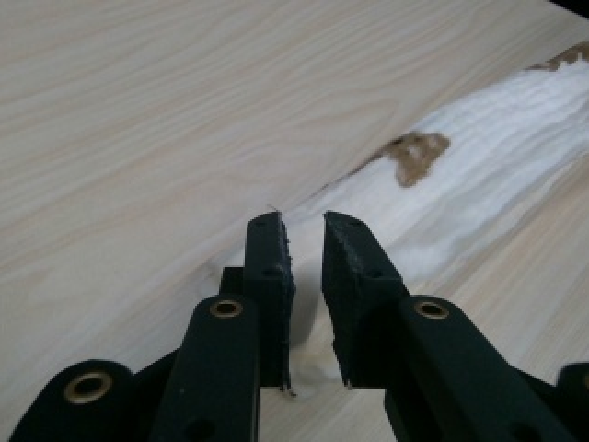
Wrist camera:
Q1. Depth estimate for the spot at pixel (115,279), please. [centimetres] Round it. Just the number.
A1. 16

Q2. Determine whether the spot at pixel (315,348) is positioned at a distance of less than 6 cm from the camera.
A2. nope

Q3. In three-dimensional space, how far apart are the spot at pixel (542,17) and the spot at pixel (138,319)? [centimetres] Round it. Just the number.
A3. 37

